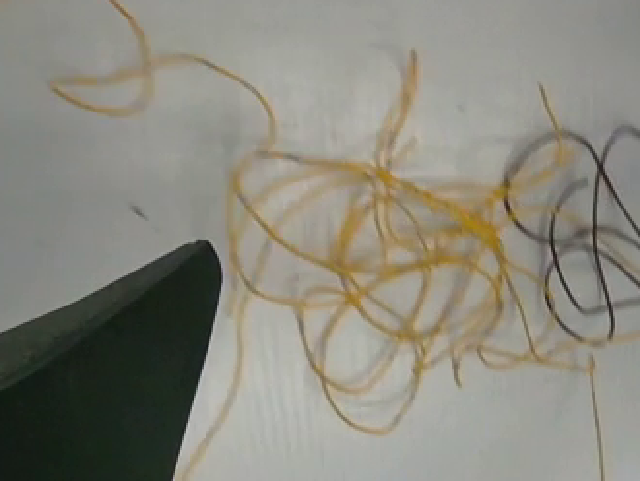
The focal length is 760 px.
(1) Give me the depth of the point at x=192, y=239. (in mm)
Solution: Estimated at 296 mm.
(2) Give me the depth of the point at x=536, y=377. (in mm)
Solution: Estimated at 352 mm.
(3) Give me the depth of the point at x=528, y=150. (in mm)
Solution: Estimated at 331 mm.
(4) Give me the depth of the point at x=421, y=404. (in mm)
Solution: Estimated at 337 mm.
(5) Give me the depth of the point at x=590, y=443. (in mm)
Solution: Estimated at 368 mm.
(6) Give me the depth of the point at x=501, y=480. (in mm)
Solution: Estimated at 356 mm.
